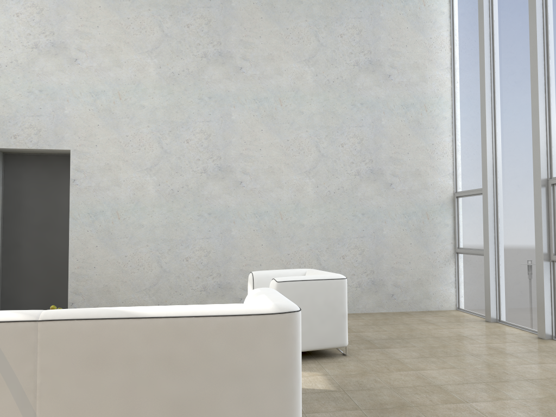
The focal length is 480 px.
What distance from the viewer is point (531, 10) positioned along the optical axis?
5042mm

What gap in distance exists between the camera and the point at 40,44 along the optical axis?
590 cm

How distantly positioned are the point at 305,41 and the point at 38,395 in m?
5.43

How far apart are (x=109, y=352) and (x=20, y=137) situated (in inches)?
175

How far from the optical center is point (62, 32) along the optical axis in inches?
234

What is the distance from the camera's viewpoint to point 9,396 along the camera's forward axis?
7.40 feet

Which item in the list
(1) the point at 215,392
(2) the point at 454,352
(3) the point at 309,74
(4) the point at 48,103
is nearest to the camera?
(1) the point at 215,392

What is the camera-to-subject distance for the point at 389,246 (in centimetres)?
651

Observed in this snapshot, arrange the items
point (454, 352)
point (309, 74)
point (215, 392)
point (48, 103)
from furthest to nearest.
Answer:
1. point (309, 74)
2. point (48, 103)
3. point (454, 352)
4. point (215, 392)

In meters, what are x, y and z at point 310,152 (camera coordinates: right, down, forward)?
(0.44, -0.74, 6.40)

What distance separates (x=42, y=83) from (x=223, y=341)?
486cm

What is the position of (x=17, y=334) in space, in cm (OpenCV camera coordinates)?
(-123, 60, 227)

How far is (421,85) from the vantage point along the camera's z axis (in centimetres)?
670

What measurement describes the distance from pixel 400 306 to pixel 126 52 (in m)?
4.87

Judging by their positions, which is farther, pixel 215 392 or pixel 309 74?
pixel 309 74

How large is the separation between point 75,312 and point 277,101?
14.9 feet

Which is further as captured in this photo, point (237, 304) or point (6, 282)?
point (6, 282)

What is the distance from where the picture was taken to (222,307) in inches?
97.7

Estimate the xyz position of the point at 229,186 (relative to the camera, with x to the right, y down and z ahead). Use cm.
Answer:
(-63, -28, 620)

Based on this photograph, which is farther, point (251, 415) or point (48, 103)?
point (48, 103)

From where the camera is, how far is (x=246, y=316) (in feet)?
8.05

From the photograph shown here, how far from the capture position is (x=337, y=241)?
6400 mm

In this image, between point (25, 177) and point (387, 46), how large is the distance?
201 inches
